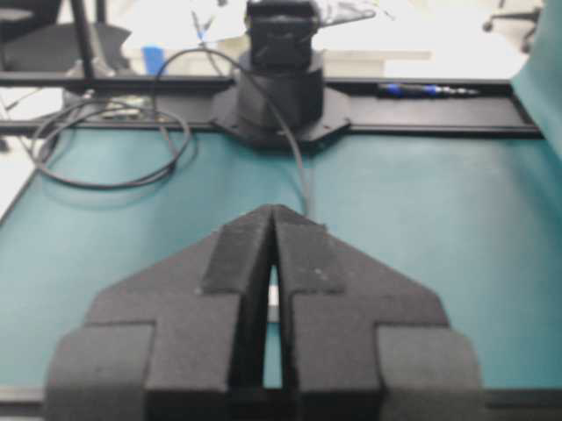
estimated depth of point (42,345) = 0.422 m
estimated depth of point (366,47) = 1.155 m
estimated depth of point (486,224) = 0.539 m
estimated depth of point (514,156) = 0.654 m
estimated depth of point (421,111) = 0.717 m
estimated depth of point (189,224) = 0.547 m
